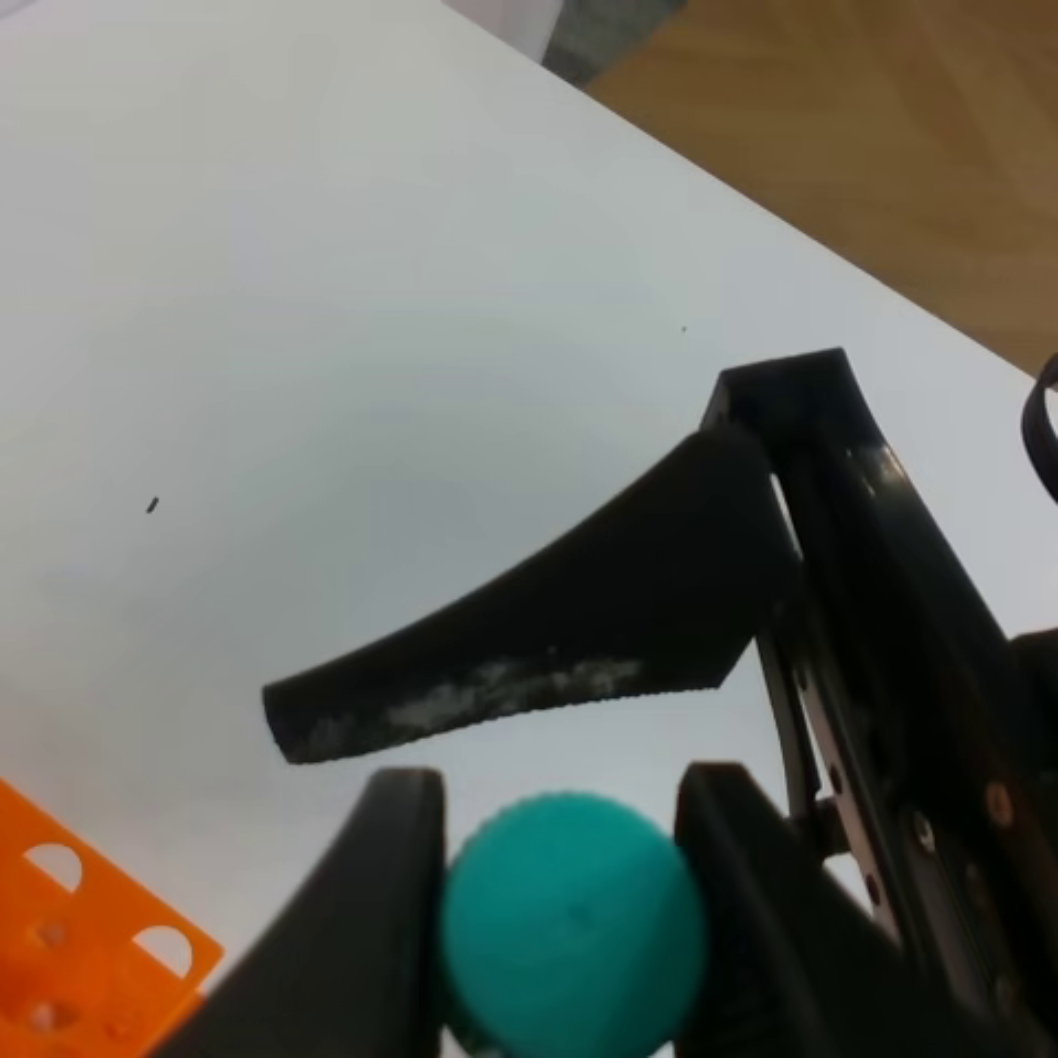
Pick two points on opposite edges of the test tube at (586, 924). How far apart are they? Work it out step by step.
True size: about 1.9 cm
Opposite edges: (441, 924), (704, 924)
Apparent size = 704 - 441 = 263 px
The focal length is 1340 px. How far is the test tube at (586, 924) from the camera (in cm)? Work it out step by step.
Depth = focal length * true size / apparent size = 1340 * 1.9 / 263 = 9.7 cm
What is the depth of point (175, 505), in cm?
44.6
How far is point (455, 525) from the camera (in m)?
0.46
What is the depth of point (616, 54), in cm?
140.3
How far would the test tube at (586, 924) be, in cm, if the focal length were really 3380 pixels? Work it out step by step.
Depth = focal length * true size / apparent size = 3380 * 1.9 / 263 = 24.4 cm
